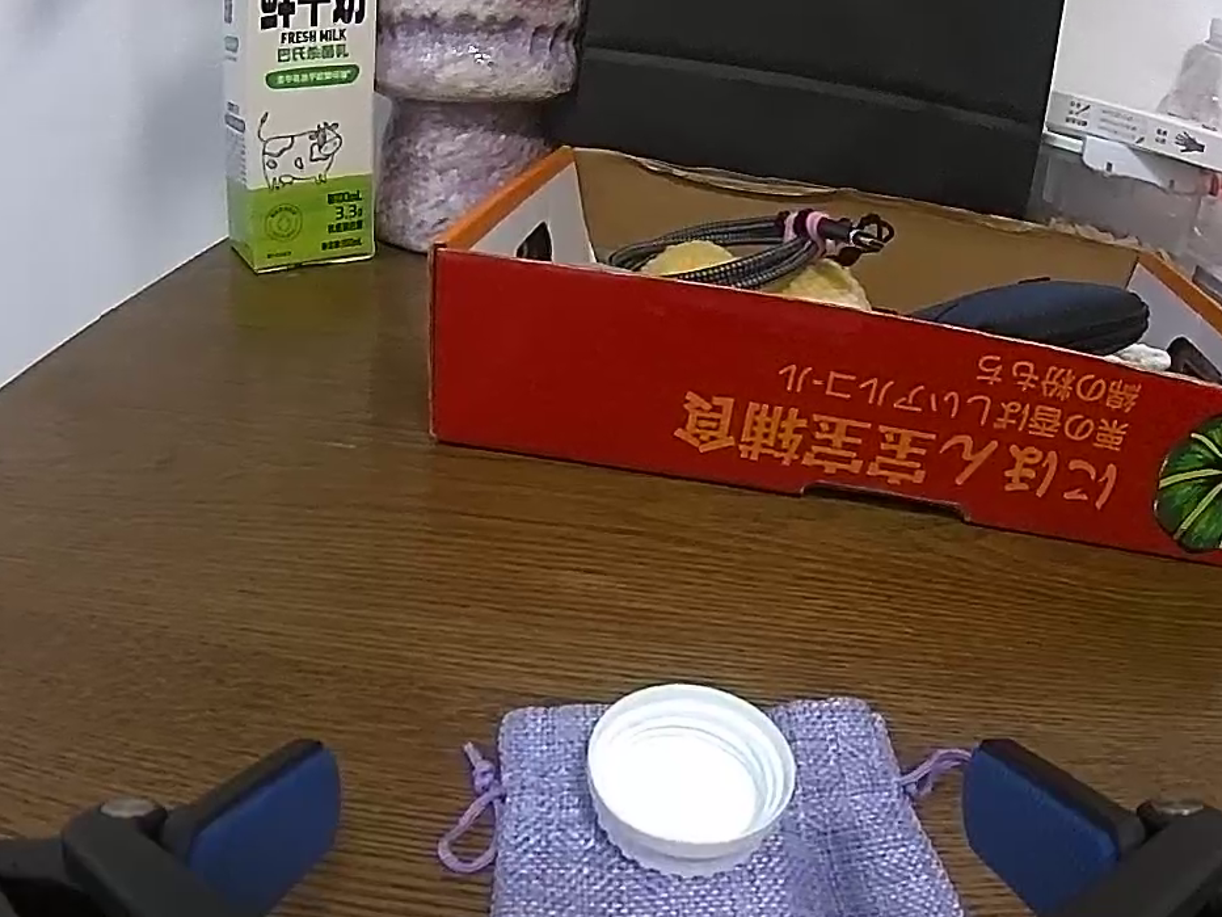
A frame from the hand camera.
Relative to where the purple cloth pouch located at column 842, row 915 is in the frame, is the white bottle cap located at column 690, row 772 up or down?
up
Using the orange cardboard box located at column 573, row 357 as the origin, is the purple cloth pouch up or down along the image's vertical axis?
down
Is the width of the white bottle cap located at column 690, row 772 too great for fingers that open to 7 cm?
no
Taking the orange cardboard box located at column 573, row 357 as the reference, is the purple cloth pouch closer or farther from the camera's point of view?
closer
To place the purple cloth pouch at the orange cardboard box located at column 573, row 357, which direction across the image would it travel, left or right?
left
